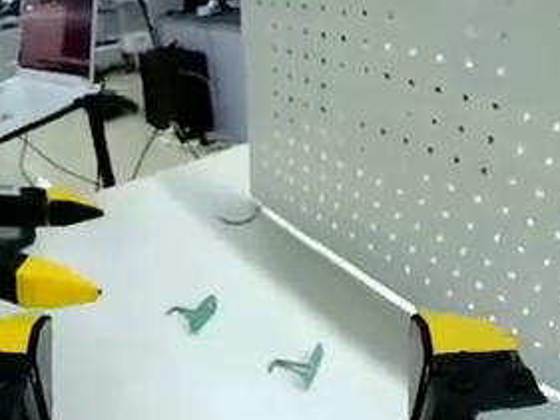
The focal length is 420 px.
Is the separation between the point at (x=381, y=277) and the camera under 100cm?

yes

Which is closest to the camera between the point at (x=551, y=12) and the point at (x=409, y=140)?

the point at (x=551, y=12)

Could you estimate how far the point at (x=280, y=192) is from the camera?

53.7cm

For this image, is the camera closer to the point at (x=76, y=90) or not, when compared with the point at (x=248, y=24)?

no

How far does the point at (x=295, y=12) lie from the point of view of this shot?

39.1cm

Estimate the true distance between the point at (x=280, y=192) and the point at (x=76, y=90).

47.5cm

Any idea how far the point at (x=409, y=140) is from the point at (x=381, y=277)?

16.0cm

